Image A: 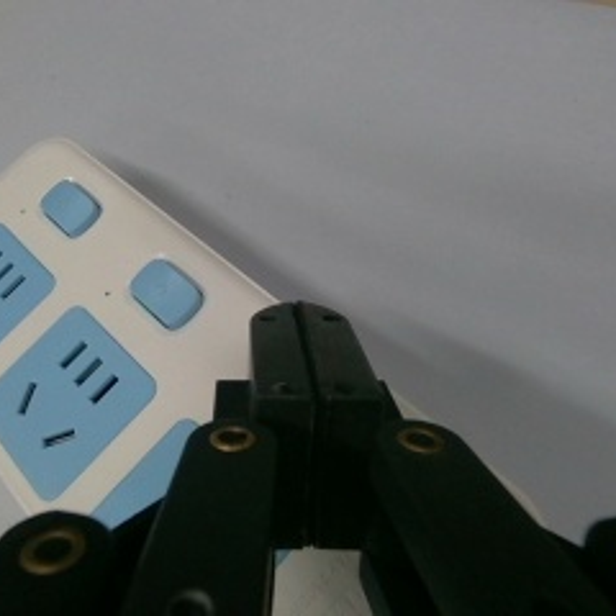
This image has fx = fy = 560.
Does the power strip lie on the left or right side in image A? left
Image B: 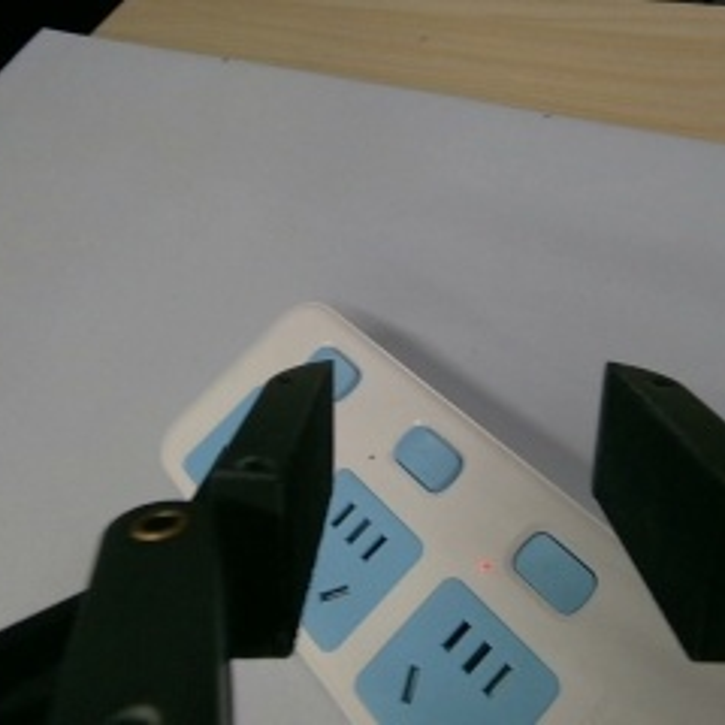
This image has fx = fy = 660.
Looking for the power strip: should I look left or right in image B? right
